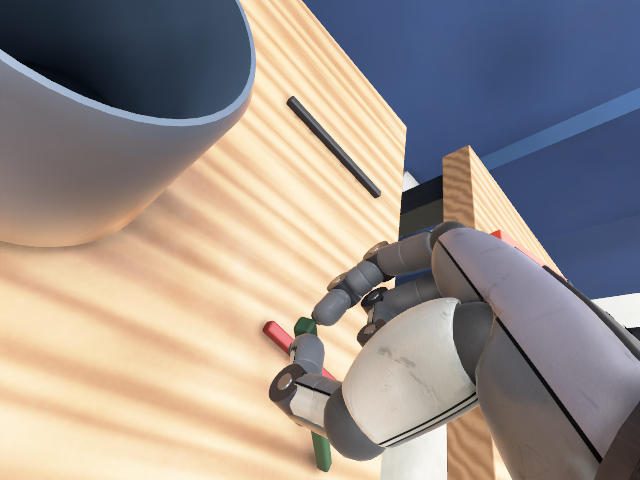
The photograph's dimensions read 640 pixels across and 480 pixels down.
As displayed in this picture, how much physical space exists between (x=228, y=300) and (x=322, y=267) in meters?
0.09

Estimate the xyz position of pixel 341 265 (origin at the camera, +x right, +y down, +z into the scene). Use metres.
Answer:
(0.018, 0.021, 0.290)

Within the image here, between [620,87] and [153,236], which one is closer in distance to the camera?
[153,236]

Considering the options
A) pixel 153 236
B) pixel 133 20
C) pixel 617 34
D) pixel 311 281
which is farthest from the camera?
pixel 617 34

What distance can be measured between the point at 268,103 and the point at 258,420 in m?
0.23

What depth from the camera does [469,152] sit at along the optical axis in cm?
58.7

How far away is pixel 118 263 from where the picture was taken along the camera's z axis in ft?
0.56

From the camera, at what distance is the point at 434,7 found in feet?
3.33

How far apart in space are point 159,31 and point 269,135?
130 millimetres

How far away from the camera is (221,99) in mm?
133

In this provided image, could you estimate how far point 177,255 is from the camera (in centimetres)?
19.2

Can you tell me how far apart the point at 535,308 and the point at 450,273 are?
0.03 m

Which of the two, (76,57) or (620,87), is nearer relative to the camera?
(76,57)

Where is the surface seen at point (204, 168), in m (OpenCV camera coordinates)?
(-0.074, -0.046, 0.222)

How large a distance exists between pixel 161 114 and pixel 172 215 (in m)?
0.06

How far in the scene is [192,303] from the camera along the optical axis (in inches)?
7.50

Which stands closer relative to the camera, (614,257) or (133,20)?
(133,20)

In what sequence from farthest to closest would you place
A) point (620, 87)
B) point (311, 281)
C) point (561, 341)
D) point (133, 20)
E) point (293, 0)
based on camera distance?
point (620, 87)
point (293, 0)
point (311, 281)
point (133, 20)
point (561, 341)

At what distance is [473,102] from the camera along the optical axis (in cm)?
122.4

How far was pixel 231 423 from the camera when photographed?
0.611 ft

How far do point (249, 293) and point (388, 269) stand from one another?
0.11 meters

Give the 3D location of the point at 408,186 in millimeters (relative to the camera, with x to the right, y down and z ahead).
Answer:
(380, -230, 1497)

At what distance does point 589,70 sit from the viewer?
3.516ft
